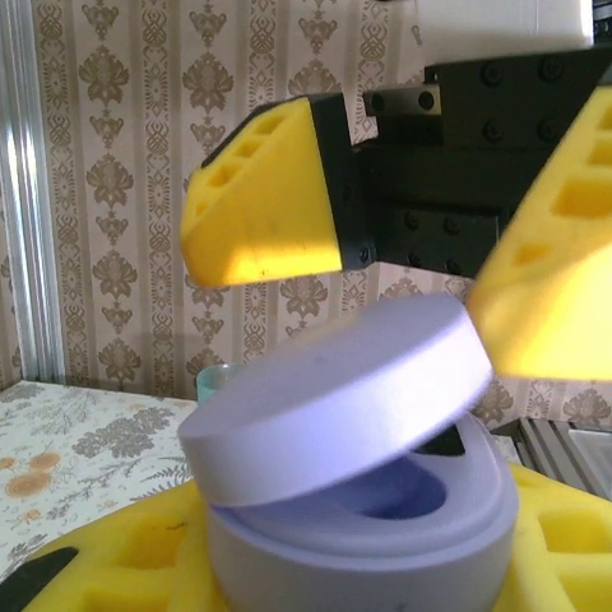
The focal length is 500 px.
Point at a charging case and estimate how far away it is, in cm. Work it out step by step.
Location: (376, 491)
Edge pixels: (205, 501), (494, 443)
Apparent span = √((494 - 205)² + (501 - 443)²) = 295 px
Real span ≈ 4.1 cm
Distance = focal length × real span / apparent span = 500 × 4.1 / 295 = 6.9 cm
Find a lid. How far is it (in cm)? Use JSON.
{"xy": [374, 408], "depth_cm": 5.5}
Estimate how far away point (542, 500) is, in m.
0.071
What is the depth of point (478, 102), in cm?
14.0
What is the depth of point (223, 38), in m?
0.631
